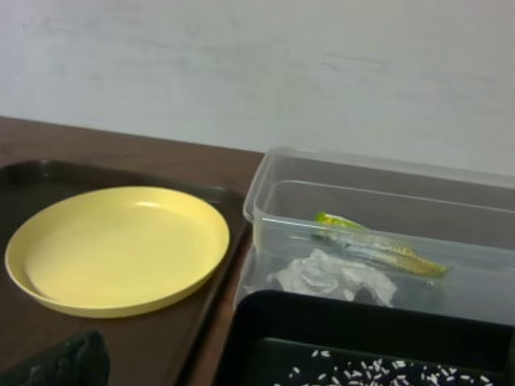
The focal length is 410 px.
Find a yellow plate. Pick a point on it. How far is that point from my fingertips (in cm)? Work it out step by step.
Where the fingertips would meet: at (298, 363), depth: about 9.5 cm
Yellow plate: at (118, 251), depth: about 37.6 cm
Ahead = object depth - fingertip depth = 37.6 - 9.5 = 28.1 cm
Right of the fingertips: about -16.8 cm
Down from the fingertips: about 0.0 cm
Straight-line distance = sqrt(ahead^2 + right^2 + down^2) = sqrt(28.1^2 + (-16.8)^2 + 0.0^2) = 32.7 cm
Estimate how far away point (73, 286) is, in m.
0.33
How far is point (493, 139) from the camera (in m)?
0.56
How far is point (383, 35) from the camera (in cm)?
51.5
